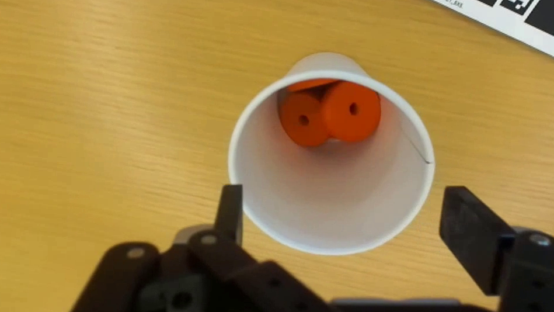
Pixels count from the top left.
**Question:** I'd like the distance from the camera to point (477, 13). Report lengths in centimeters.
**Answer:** 24.7

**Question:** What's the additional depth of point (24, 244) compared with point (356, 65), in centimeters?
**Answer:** 11.7

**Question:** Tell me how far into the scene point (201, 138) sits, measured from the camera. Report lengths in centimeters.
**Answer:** 30.9

